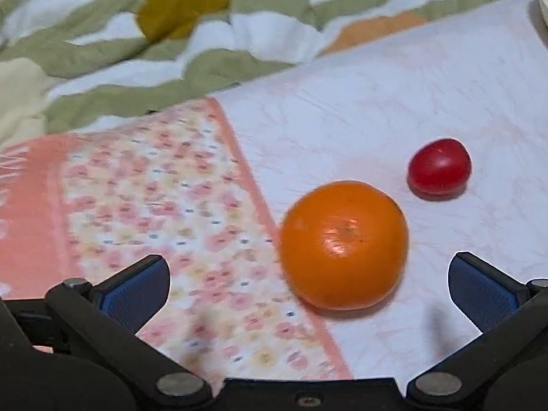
**Question:** Going left to right through the image, is the red tomato at (439, 169) the first of the red tomato at (439, 169) and the larger orange at (345, 236) you would count?
a. yes
b. no
**Answer:** b

**Question:** If the larger orange at (345, 236) tows the red tomato at (439, 169) behind it, which way is the pair heading in the image, left or right?
a. right
b. left
**Answer:** b

